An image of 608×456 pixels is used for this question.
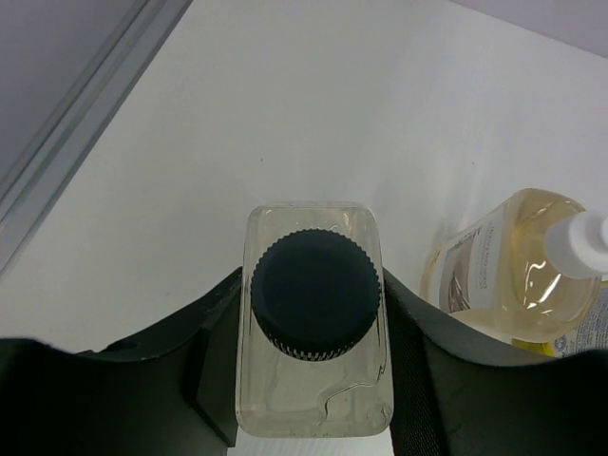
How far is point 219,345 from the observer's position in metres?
0.101

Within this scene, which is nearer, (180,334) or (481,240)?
(180,334)

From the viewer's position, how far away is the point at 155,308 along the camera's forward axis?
323mm

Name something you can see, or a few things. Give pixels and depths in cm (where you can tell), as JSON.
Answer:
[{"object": "amber bottle", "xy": [503, 275], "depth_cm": 20.3}, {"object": "clear bottle", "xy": [315, 313]}]

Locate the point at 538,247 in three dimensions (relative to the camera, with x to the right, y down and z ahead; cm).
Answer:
(11.9, 1.0, 19.1)

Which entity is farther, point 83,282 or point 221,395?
point 83,282

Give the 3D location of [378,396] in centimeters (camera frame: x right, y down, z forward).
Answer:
(2.0, 4.8, 10.6)

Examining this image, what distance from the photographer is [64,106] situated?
0.387 metres

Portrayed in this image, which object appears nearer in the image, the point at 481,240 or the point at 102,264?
the point at 481,240

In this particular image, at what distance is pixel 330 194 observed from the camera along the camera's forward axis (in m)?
0.362

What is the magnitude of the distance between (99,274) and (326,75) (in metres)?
0.302

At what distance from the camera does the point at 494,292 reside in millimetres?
209

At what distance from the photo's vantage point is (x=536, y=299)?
19.5cm

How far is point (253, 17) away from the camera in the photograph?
0.422 metres

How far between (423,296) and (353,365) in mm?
246

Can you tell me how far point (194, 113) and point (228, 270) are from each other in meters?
0.169

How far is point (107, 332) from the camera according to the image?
31.6 centimetres

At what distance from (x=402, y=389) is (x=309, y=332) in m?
0.033
